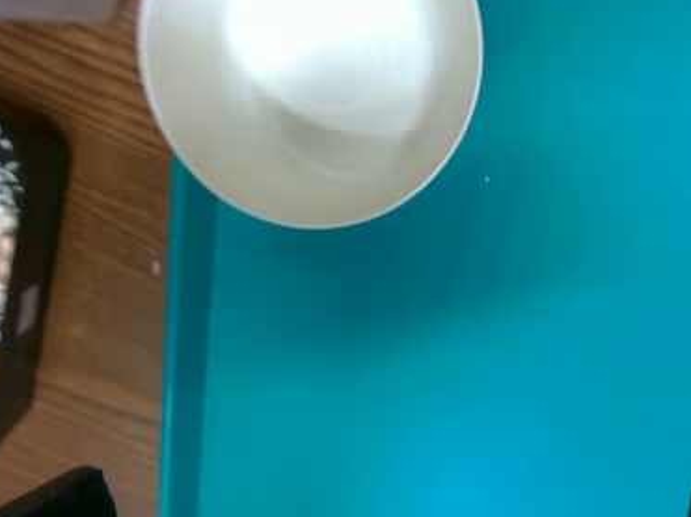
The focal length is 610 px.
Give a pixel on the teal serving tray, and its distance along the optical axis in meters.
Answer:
[513,380], 0.277 meters

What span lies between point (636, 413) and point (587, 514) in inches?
2.40

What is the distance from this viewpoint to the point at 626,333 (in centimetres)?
26.2

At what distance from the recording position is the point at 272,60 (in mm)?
255

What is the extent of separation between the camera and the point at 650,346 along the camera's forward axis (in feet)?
0.856

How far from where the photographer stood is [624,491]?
28.2cm

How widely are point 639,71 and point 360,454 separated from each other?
216 mm

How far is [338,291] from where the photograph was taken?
0.921ft

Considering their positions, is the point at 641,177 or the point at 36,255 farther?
the point at 36,255

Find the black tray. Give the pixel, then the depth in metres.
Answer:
[10, 354], 0.286 metres

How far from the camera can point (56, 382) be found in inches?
12.77

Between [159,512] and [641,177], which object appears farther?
[159,512]

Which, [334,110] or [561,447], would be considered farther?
[561,447]

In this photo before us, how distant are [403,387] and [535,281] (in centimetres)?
8.1

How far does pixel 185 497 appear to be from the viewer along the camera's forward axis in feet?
1.046

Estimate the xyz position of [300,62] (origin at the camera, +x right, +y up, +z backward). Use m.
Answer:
(-0.017, 0.080, -0.254)

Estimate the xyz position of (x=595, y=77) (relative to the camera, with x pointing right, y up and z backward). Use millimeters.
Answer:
(100, 73, -237)

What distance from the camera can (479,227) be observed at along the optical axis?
261 millimetres

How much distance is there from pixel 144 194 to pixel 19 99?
0.221 ft

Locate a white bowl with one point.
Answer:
(308, 80)
